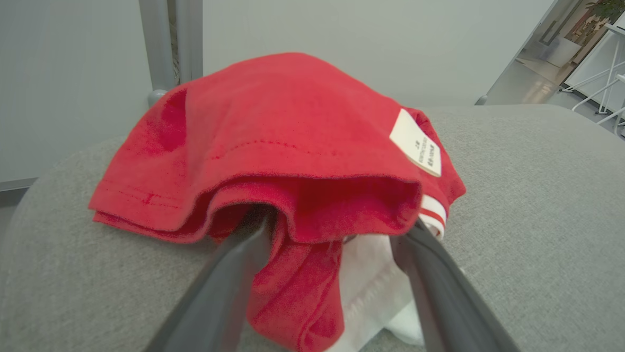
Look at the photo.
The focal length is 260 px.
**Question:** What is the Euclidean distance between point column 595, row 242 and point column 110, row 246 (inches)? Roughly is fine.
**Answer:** Approximately 15 inches.

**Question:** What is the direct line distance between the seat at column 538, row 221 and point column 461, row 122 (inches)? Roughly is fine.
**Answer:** Approximately 7 inches.

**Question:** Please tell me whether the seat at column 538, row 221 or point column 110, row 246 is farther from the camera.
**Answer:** The more distant is the seat at column 538, row 221.

